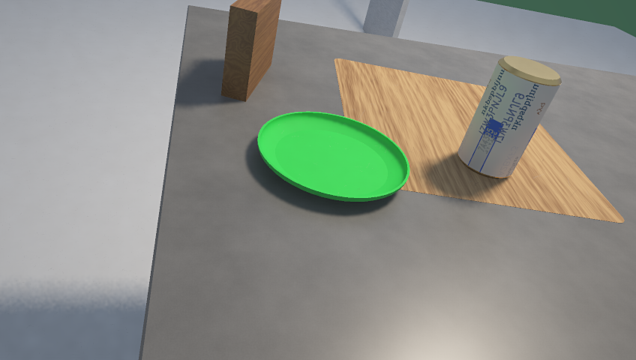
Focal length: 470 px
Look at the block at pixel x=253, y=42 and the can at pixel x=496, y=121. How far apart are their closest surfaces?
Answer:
25.7 cm
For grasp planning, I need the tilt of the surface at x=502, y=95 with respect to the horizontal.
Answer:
90°
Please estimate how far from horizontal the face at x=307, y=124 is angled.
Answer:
21°
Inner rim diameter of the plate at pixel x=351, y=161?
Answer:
15.2 cm
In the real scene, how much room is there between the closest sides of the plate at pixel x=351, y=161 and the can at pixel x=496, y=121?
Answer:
8.3 cm
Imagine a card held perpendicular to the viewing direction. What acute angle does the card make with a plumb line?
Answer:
34°
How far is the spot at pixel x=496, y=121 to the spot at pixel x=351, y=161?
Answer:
15.9 cm
